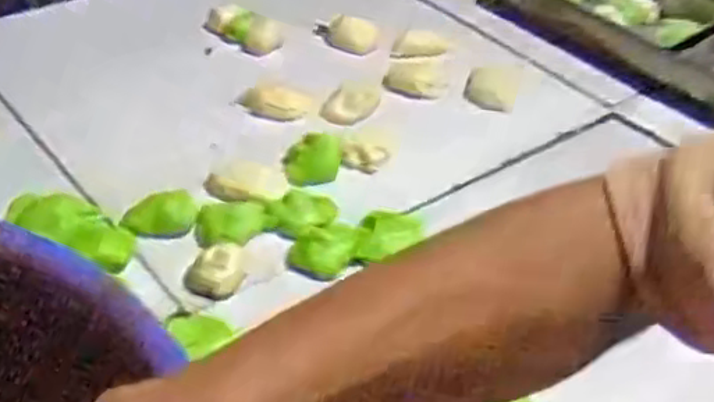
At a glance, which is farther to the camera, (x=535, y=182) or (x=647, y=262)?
(x=535, y=182)

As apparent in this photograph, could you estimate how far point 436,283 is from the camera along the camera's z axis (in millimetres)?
318

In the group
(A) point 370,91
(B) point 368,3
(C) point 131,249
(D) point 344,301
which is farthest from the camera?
(A) point 370,91

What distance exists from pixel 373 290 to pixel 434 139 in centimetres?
52.8

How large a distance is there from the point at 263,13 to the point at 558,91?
0.991 ft

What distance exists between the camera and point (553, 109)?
0.851 meters

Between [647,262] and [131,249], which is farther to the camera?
[131,249]

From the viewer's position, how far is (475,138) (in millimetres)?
855

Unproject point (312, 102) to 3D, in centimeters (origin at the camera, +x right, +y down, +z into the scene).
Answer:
(-4.4, -9.7, 83.0)

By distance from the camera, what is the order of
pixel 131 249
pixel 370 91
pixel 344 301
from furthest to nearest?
pixel 370 91, pixel 131 249, pixel 344 301

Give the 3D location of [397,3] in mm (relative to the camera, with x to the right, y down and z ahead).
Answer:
(34, -170, 728)

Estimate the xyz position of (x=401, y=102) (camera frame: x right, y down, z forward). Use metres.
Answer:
(0.042, -0.095, 0.816)

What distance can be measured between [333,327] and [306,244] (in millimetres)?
356

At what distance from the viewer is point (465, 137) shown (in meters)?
0.849

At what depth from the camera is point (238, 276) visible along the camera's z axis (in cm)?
61.3

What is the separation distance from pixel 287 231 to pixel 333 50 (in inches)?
8.36

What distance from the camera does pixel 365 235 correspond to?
67.2 centimetres

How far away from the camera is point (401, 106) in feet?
2.676

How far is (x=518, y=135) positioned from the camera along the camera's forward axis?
2.854 ft

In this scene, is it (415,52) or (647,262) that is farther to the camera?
(415,52)

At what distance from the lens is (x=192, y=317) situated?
0.600 meters

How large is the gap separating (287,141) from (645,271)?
20.54 inches

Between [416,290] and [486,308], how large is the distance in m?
0.026
